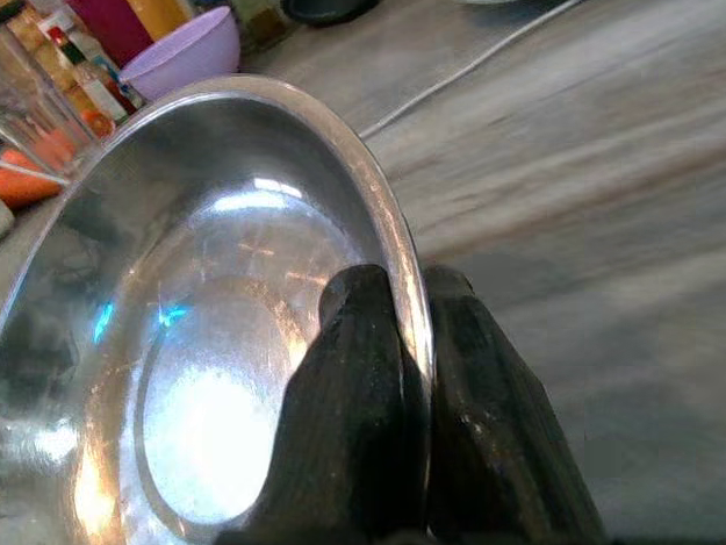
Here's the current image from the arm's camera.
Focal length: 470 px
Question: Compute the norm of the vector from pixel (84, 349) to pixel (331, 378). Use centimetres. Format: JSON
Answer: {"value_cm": 14.0}

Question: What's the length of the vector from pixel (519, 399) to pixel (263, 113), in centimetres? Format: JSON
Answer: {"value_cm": 8.7}

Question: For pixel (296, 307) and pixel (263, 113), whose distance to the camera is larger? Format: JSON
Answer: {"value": "pixel (296, 307)"}

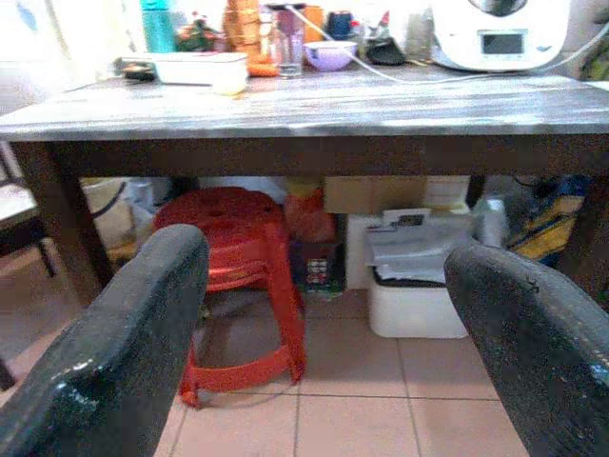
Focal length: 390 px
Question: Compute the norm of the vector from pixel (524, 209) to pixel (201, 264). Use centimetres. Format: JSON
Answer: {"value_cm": 130.4}

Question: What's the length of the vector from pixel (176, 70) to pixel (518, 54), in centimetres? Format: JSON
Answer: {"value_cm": 77.4}

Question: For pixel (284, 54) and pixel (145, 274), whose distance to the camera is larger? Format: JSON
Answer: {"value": "pixel (284, 54)"}

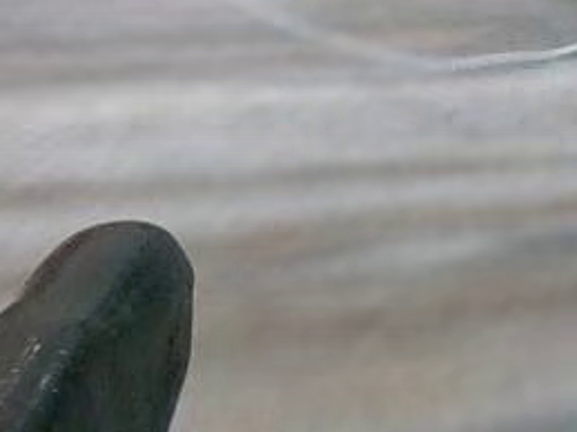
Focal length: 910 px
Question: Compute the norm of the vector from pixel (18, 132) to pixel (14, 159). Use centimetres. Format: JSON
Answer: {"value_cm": 2.1}

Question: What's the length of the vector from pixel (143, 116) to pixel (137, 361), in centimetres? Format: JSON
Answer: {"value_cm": 25.2}

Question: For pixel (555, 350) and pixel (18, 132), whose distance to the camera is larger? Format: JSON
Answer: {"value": "pixel (18, 132)"}

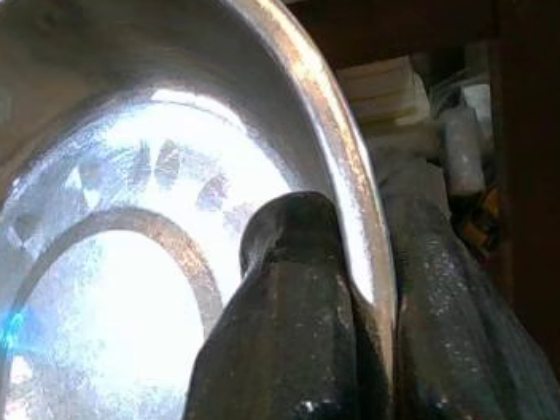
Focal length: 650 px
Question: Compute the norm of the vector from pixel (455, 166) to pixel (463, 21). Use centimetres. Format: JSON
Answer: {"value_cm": 53.2}

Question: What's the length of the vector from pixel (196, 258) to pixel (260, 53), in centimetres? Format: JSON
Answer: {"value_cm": 5.0}

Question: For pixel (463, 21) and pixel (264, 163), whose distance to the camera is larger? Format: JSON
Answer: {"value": "pixel (463, 21)"}

